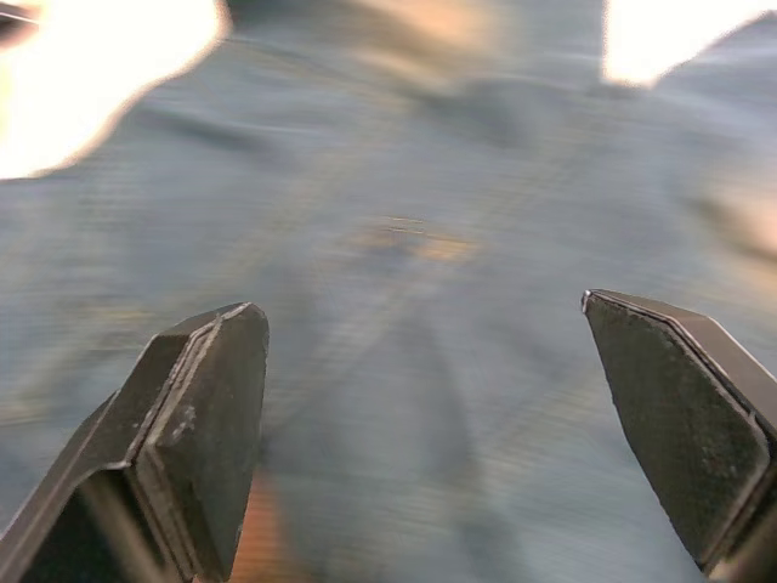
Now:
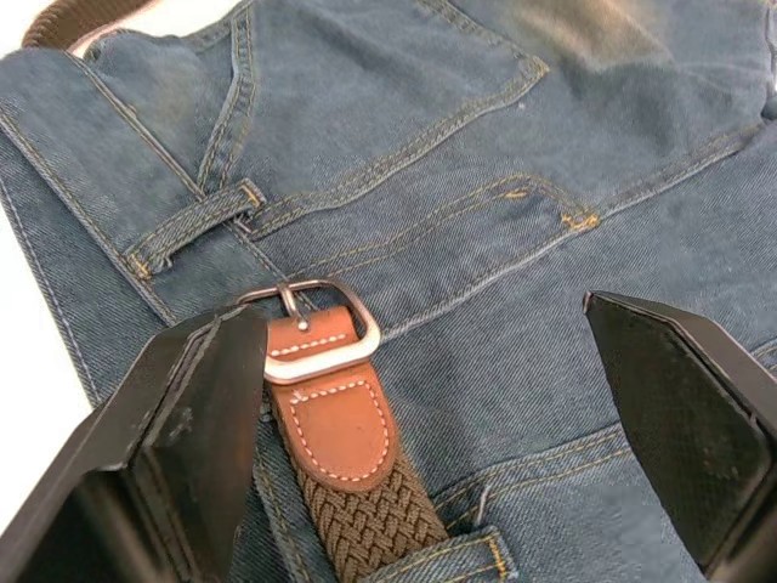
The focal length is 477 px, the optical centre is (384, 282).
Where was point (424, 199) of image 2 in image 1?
[298, 269]
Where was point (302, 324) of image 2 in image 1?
hidden
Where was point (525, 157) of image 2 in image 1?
[392, 198]
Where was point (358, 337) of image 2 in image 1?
hidden
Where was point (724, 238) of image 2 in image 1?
[590, 232]
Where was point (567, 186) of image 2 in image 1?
[436, 217]
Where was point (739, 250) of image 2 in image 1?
[607, 240]
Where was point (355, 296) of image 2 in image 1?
hidden
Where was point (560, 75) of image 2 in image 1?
[419, 104]
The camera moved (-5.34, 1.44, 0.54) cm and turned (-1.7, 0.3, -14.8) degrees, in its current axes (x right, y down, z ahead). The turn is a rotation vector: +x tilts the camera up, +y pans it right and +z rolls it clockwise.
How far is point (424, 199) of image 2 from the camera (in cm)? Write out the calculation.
In image 1: (298, 269)
Lens distortion: small
With the camera's turn undone = (298, 269) rotated by (1.7, -0.3, 14.8) degrees = (303, 233)
Disparity in x = 303 - 424 = -121 px
Pixels from centre = 303 - 384 = -81 px
Depth = (focal length × move right - pixels from centre × move ahead) / disparity = (477 × (-5.34) - (-81) × 0.54) / (-121) = (-2547.18 - (-43.74)) / (-121) = -2503.44 / (-121) = 20.7 cm
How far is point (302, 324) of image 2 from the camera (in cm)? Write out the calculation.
In image 1: hidden, so can't triangulate
Estimated depth ≈ 15.1 cm
